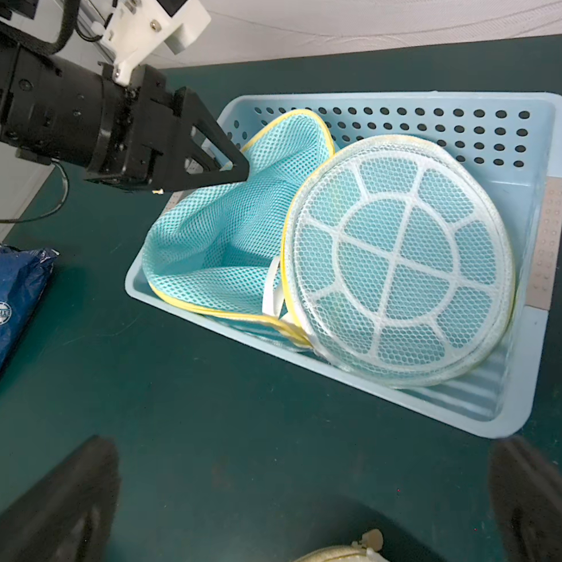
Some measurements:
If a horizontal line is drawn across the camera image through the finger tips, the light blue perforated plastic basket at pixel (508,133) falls above it.
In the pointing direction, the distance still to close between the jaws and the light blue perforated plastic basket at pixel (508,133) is 10.0in.
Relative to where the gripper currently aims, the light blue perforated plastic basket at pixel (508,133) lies 6.6in right and 0.8in up.
